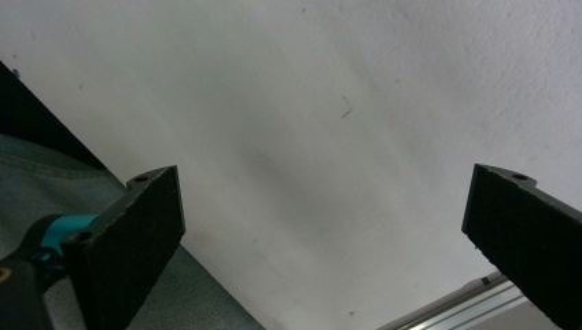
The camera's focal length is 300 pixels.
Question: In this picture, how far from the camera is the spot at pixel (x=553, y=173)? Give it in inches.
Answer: 5.2in.

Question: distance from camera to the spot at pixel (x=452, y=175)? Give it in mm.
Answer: 132mm.

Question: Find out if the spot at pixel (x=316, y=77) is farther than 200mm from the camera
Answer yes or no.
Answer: No.

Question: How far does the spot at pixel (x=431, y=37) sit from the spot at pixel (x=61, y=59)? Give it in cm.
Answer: 15.0cm.

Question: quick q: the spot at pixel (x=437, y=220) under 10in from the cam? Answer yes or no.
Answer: Yes.

